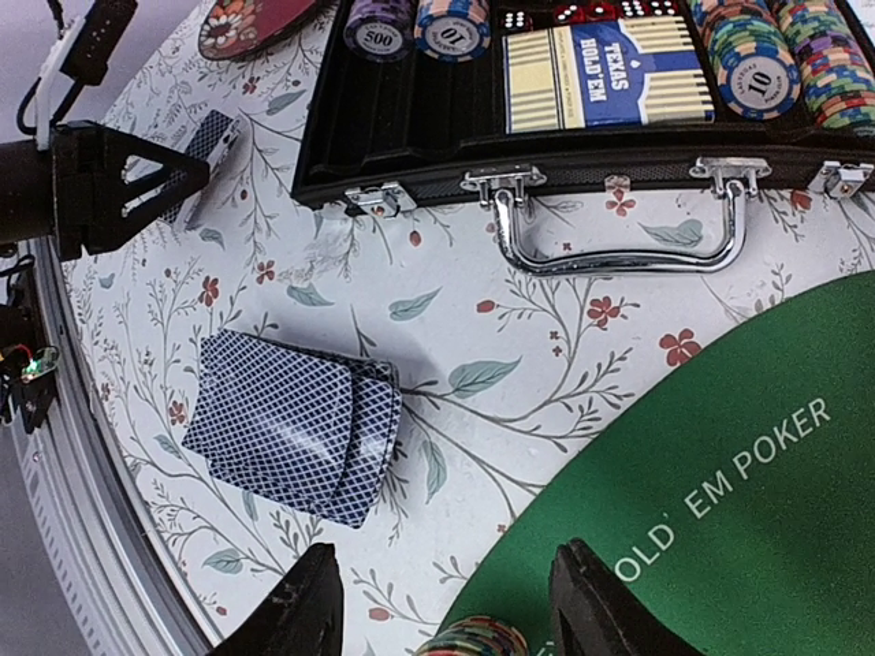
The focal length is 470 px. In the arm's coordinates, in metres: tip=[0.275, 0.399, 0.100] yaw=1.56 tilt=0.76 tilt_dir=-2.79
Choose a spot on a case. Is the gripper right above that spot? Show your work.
Case: pixel (405, 135)
Spot straight below the gripper: (519, 509)
Offset right in the image ≈ -0.038 m
Offset up in the image ≈ 0.166 m
Image right, in the arm's axes = (cos(yaw), sin(yaw)) = (cos(1.56), sin(1.56)) = (0.011, 1.000)
Image up, in the arm's axes = (-sin(yaw), cos(yaw)) = (-1.000, 0.011)
Move = offset right · image right + offset up · image up = -0.038 · (0.011, 1.000) + 0.166 · (-1.000, 0.011) = (-0.166, -0.036) m
Goal = tip + move = (0.275, 0.399) + (-0.166, -0.036) = (0.109, 0.363) m
Length of the move = √((-0.166)² + (-0.036)²) = 0.170 m
Lined up (within 0.02 m)? 0.170 ≥ 0.02, so no
